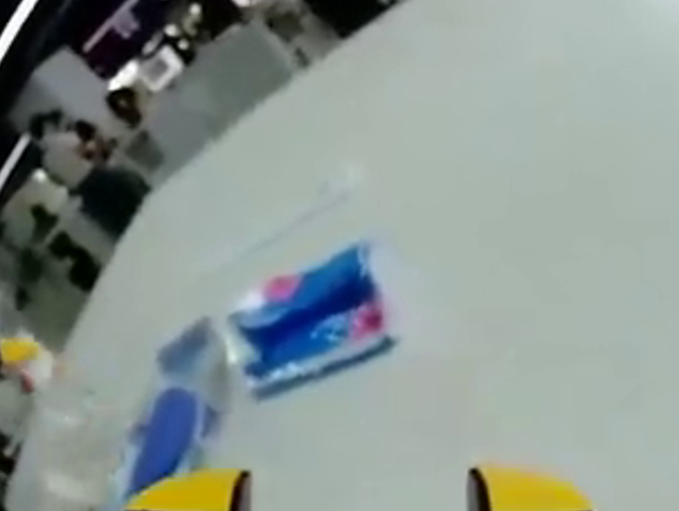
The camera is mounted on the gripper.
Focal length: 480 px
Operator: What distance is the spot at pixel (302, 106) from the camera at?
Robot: About 30.6 in
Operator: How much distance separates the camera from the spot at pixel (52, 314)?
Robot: About 163.8 in
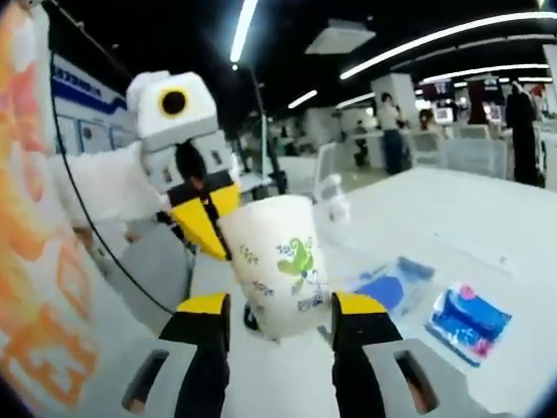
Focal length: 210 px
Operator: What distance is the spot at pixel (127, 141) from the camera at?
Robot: About 101.4 in
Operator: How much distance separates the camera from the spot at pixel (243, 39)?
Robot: About 80.8 in
